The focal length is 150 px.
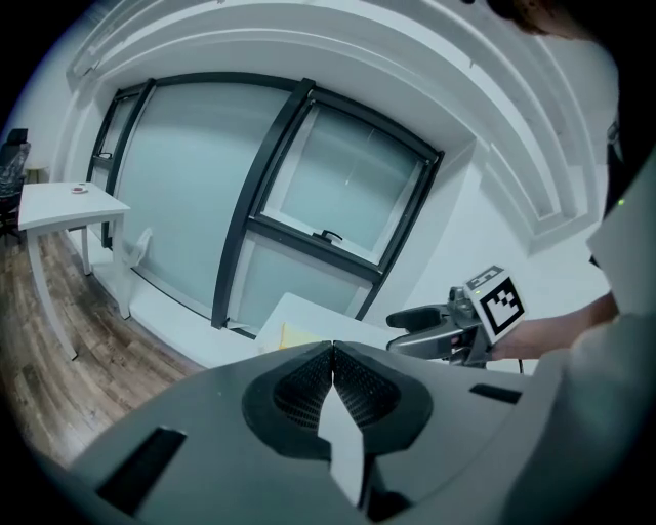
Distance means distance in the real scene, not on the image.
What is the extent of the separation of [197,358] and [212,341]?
157 millimetres

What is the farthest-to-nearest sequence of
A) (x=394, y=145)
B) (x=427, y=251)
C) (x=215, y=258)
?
(x=215, y=258), (x=394, y=145), (x=427, y=251)

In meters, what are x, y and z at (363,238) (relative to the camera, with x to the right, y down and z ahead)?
(0.201, -0.152, 0.916)

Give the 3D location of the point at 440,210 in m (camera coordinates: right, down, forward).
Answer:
(0.536, -0.257, 0.640)

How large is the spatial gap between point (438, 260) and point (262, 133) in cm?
115.7

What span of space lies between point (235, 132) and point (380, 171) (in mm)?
923

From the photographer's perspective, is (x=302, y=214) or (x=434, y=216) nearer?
(x=434, y=216)

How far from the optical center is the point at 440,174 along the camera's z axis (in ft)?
2.31

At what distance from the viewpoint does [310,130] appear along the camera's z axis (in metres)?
0.72

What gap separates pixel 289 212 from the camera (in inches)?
33.72

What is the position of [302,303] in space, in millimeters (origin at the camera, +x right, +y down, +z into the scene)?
(-100, 146, 556)

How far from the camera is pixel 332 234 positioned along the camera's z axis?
88.0cm

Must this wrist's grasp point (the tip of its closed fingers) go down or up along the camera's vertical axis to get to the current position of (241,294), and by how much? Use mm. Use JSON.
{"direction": "down", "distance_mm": 162}

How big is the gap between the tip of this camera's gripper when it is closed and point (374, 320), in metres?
0.81

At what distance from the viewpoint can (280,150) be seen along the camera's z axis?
0.70 m

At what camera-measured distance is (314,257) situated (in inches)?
36.73

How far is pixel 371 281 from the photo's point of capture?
938 millimetres

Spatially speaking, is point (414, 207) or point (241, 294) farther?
point (241, 294)

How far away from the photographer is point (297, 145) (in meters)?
0.74

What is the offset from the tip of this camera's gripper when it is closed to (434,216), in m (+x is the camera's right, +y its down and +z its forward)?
(0.510, -0.286, 0.560)

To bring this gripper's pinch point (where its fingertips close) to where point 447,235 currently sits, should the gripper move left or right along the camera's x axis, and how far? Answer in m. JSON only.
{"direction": "right", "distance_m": 0.506}

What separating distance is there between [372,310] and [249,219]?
0.88m

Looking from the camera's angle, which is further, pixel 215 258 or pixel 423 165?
pixel 215 258

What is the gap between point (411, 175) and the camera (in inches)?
31.96

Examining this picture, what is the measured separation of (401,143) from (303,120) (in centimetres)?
57.7

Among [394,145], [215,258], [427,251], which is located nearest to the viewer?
[427,251]

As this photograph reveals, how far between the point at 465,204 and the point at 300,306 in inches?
32.91
